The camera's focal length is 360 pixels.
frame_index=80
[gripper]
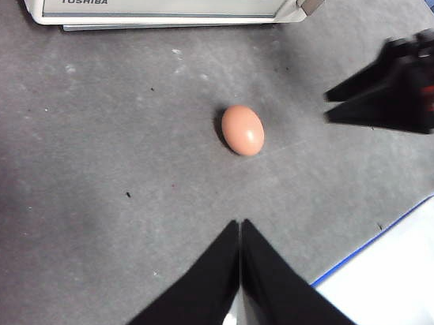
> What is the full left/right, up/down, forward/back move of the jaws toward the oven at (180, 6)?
66 mm left / 73 mm up / 310 mm forward
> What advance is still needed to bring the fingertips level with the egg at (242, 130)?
Around 254 mm
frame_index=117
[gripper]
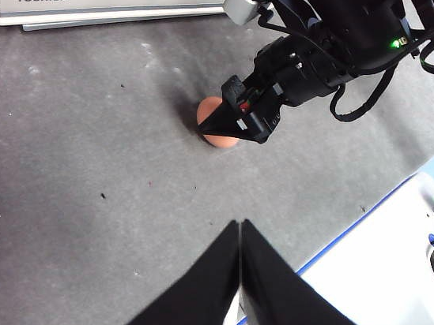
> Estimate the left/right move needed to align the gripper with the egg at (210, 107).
33 mm left
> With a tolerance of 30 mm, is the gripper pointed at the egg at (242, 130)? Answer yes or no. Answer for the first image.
No
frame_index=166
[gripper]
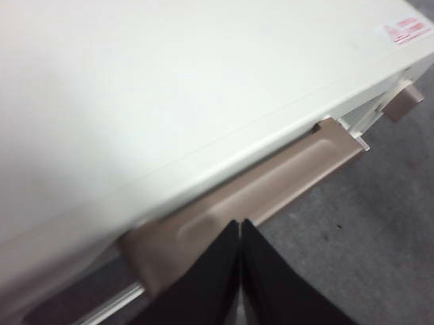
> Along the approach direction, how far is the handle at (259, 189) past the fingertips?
Around 45 mm
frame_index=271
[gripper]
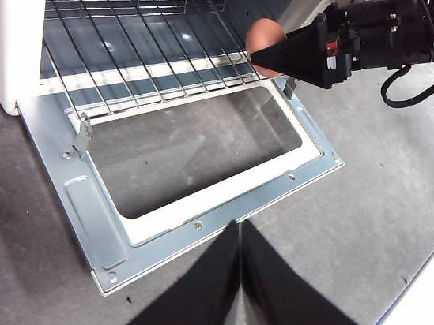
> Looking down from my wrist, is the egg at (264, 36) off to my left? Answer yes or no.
No
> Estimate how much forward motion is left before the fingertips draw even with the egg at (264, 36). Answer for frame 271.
Around 258 mm
